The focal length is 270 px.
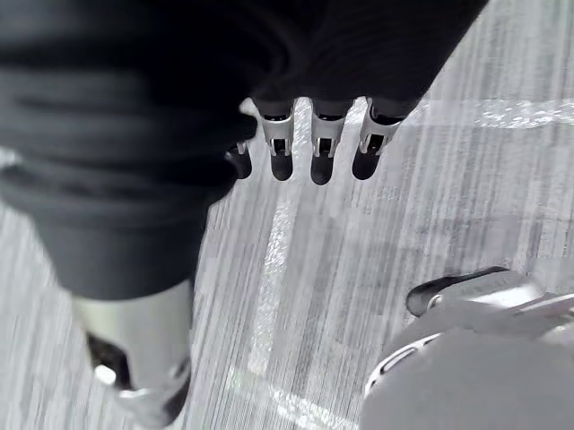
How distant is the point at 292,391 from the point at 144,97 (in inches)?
26.11

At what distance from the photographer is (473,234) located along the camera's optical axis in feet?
1.652

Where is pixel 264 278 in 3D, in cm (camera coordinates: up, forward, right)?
(-12.5, 63.0, -3.8)

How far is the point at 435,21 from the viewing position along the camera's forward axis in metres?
0.067

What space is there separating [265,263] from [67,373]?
0.765 metres

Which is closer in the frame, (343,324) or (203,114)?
(203,114)

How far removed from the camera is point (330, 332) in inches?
22.37

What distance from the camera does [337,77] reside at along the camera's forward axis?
0.290 ft

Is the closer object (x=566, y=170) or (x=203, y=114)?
(x=203, y=114)

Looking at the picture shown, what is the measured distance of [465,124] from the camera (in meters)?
0.525

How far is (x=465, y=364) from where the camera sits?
0.164 m

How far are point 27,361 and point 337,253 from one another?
1175 mm

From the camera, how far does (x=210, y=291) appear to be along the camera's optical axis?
2.222ft

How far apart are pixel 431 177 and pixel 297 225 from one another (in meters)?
0.288

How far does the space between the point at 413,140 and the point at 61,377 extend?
1.214 metres

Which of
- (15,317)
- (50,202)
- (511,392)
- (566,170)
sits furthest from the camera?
(15,317)

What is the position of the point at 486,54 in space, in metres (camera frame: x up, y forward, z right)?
(0.333, 0.521, 0.402)

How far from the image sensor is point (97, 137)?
0.048 metres

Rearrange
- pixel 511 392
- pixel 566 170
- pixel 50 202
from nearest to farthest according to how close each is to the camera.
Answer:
pixel 50 202
pixel 511 392
pixel 566 170

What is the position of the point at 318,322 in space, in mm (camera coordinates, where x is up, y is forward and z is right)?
(-210, 578, 82)

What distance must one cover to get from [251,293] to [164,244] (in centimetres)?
60.0

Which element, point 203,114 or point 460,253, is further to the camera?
point 460,253

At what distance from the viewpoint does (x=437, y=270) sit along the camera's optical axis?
0.513m
